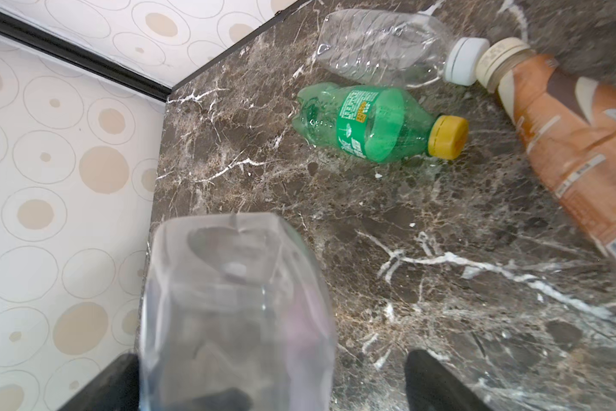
To bring the green bottle seen at (x=369, y=120) to the brown bottle seen at (x=603, y=138), is the motion to the right or to the left in the image?

right

For the green bottle seen at (x=369, y=120) to reach the brown bottle seen at (x=603, y=138), which depth direction relative to the camera is needed: farther or closer?

closer

